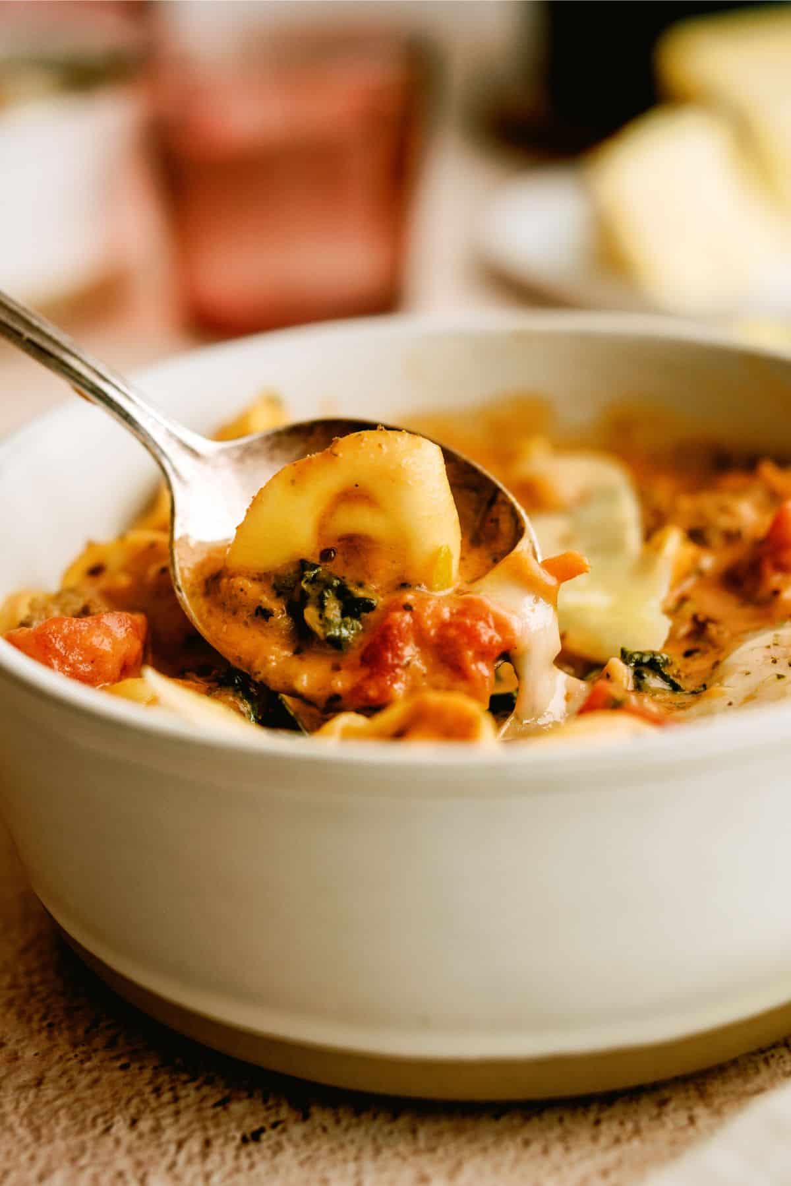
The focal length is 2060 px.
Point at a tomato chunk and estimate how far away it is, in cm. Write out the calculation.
Pixel: (434, 648)
Edge pixels: (362, 669), (513, 625)
Span in the image = √((513 - 362)² + (669 - 625)²) = 157 px
True span ≈ 2.3 cm
Depth = focal length × true span / span in the image = 2060 × 2.3 / 157 = 30.2 cm
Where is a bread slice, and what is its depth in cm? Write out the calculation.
Pixel: (683, 210)
Edge pixels: (631, 123), (743, 305)
Span in the image = √((743 - 631)² + (305 - 123)²) = 214 px
True span ≈ 5.6 cm
Depth = focal length × true span / span in the image = 2060 × 5.6 / 214 = 53.9 cm
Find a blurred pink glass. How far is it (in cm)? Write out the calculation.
Pixel: (291, 178)
Edge pixels: (250, 330), (326, 35)
Span in the image = √((326 - 250)² + (330 - 35)²) = 305 px
True span ≈ 8.0 cm
Depth = focal length × true span / span in the image = 2060 × 8.0 / 305 = 54.0 cm
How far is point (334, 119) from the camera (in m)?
0.525
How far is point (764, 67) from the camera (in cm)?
59.0
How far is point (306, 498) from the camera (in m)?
0.309
